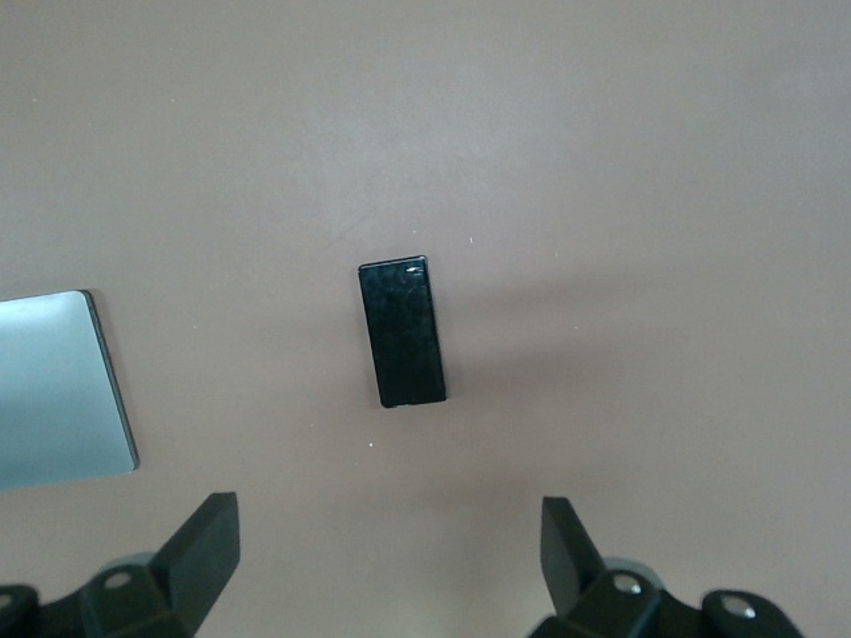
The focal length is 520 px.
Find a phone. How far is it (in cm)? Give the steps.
Location: (394, 286)
Edge pixels: (391, 261), (412, 404)
Size in the image = √((412 - 391)² + (404 - 261)²) = 145 px
Physical size ≈ 15.7 cm
Distance from the camera = focal length · physical size / size in the image = 520 · 15.7 / 145 = 56.3 cm
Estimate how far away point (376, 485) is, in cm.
58.9
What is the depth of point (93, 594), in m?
0.100
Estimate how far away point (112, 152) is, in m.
0.522
